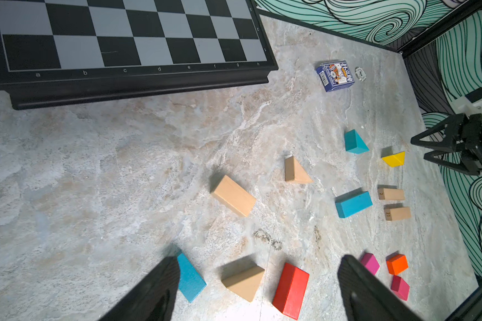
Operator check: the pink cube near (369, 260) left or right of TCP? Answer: right
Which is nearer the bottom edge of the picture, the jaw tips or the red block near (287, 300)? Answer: the red block near (287, 300)
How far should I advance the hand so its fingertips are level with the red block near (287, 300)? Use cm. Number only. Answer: 8.7
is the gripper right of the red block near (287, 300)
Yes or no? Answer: no
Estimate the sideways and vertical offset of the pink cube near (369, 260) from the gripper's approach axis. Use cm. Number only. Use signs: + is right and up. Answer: (21.5, -23.8)
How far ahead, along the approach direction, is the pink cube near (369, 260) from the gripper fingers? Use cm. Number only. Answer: 17.4
